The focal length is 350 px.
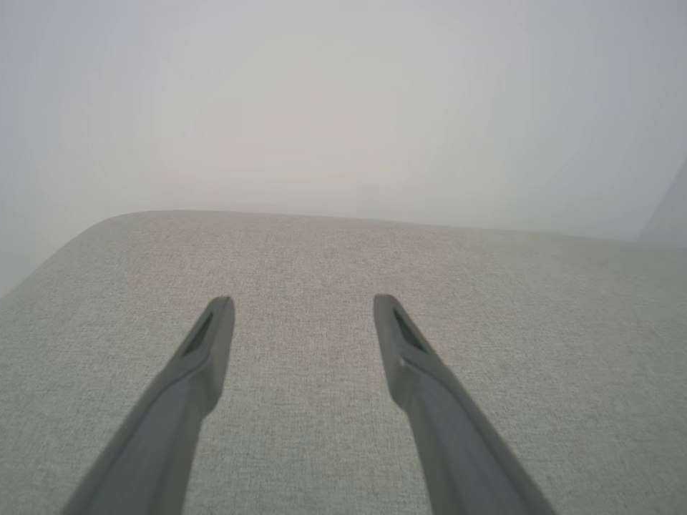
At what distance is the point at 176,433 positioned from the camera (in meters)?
0.062

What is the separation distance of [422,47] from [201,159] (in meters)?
0.393

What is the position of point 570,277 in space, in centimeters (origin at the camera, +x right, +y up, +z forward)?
(24.0, -2.1, 39.3)

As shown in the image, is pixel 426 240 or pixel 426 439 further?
pixel 426 240

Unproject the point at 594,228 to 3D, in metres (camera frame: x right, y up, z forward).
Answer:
(0.504, 0.059, 0.746)

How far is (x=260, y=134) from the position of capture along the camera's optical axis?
0.568 meters

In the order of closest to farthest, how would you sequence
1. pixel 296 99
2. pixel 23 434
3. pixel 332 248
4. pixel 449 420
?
1. pixel 449 420
2. pixel 23 434
3. pixel 332 248
4. pixel 296 99

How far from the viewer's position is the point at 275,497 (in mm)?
190

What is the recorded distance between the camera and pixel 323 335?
283 mm

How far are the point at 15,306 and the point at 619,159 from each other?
920mm

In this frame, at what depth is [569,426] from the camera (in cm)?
24.2

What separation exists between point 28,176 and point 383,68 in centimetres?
63.4

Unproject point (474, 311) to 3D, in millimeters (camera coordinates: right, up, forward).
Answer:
(114, -47, 323)

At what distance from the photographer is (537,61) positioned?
0.563m

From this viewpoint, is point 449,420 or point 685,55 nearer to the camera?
point 449,420

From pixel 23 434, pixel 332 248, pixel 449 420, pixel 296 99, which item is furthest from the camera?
pixel 296 99

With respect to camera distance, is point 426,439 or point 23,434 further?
point 23,434

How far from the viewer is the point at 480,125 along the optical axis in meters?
0.609

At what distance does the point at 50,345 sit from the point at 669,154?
0.973 metres

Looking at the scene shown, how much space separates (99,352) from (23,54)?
516 mm

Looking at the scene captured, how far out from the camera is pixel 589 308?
0.345 m

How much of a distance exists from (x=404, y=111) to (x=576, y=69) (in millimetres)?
280

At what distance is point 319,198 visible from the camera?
0.641 m
